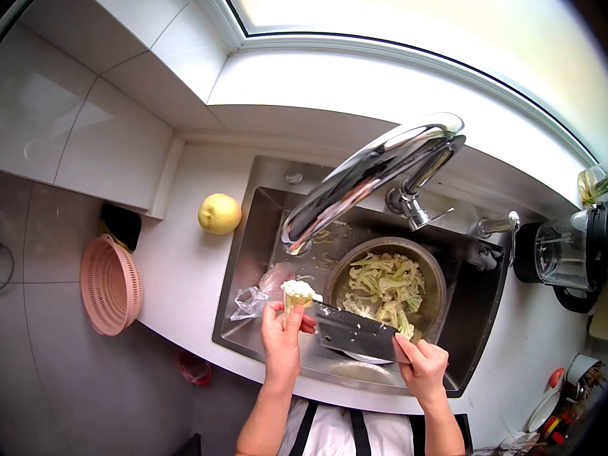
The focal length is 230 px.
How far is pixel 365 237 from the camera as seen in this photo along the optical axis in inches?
25.86

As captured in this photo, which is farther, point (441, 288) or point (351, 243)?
point (351, 243)

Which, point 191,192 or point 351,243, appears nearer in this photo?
point 191,192

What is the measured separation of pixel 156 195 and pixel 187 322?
0.34 meters

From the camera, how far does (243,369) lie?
1.553ft

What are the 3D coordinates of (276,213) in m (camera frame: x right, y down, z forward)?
(-0.082, -0.044, 0.692)

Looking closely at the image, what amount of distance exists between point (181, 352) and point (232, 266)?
35.31 inches

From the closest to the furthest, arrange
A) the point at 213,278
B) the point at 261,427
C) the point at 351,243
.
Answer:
1. the point at 261,427
2. the point at 213,278
3. the point at 351,243

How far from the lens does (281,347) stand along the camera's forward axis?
1.021 feet

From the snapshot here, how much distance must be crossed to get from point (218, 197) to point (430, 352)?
1.599ft

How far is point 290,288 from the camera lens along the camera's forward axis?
35.3 cm

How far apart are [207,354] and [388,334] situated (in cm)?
42.5

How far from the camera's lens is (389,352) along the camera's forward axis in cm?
29.8

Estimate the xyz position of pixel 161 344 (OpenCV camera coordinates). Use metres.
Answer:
(-0.689, 0.580, 0.893)

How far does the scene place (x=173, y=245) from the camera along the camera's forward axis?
538 mm

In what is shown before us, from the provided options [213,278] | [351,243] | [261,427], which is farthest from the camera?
[351,243]

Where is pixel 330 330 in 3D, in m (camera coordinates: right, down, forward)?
(0.037, 0.133, 0.286)

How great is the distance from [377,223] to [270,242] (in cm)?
32.5

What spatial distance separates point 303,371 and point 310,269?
303 mm

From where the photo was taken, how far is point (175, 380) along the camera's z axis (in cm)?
98.9

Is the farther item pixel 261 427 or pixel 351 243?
pixel 351 243

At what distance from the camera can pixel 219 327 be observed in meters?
0.48

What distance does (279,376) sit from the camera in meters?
0.29
